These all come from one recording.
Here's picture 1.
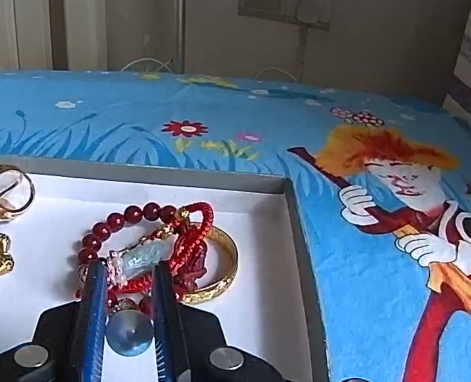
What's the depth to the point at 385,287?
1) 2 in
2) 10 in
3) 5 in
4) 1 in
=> 2
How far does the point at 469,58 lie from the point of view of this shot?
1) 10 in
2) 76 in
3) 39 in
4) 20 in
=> 4
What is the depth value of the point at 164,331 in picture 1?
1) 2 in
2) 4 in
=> 2
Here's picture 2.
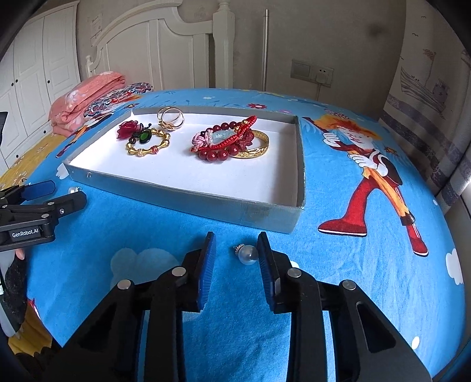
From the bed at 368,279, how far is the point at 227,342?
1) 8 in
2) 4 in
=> 2
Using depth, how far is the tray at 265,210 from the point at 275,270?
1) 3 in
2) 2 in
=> 2
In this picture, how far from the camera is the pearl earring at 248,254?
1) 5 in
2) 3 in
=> 1
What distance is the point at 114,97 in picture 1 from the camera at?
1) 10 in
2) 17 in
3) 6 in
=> 2
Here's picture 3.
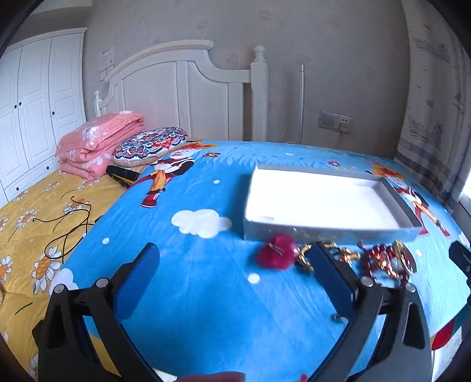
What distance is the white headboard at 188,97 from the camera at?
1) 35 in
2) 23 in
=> 1
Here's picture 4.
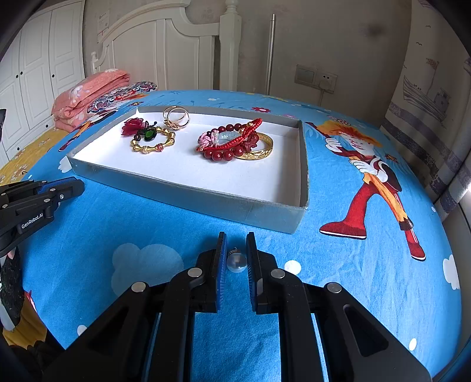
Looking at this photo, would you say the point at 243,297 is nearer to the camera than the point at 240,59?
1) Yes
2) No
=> 1
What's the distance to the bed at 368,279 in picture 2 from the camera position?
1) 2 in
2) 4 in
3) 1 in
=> 2
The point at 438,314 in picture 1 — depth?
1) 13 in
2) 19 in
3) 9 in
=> 3
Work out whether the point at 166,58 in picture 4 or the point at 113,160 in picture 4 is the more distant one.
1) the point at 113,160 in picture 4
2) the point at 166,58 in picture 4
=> 2
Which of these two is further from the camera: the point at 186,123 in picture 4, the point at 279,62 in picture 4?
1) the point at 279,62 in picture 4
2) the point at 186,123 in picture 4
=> 1
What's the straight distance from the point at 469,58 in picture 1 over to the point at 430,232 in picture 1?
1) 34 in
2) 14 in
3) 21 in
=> 2
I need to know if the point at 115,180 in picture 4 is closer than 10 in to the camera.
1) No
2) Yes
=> 2
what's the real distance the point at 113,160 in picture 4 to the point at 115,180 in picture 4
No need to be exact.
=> 3 in
